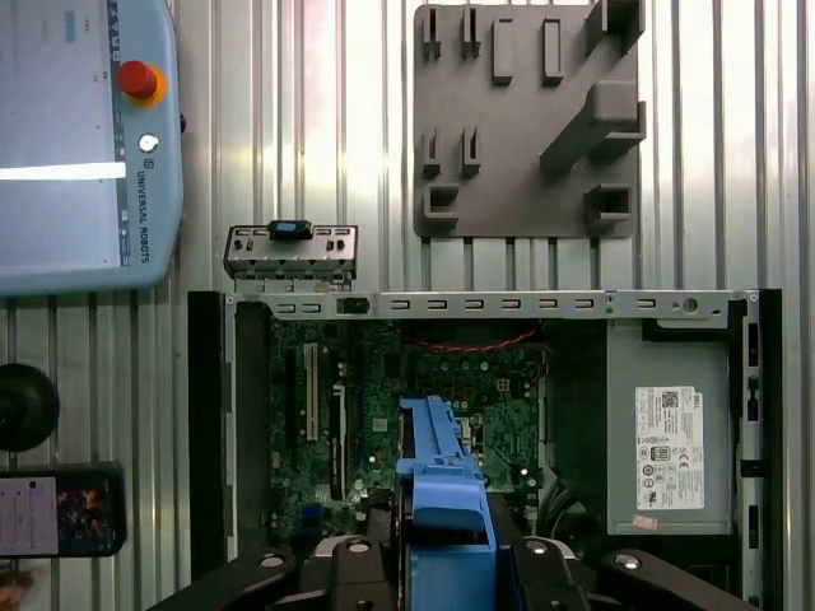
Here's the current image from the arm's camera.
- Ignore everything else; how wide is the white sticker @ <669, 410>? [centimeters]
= 4.1
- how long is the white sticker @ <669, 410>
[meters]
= 0.076
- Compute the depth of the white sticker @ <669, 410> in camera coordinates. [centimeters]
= 31.4
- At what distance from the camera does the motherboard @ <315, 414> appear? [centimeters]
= 44.6
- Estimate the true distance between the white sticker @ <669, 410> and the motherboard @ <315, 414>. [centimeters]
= 28.1
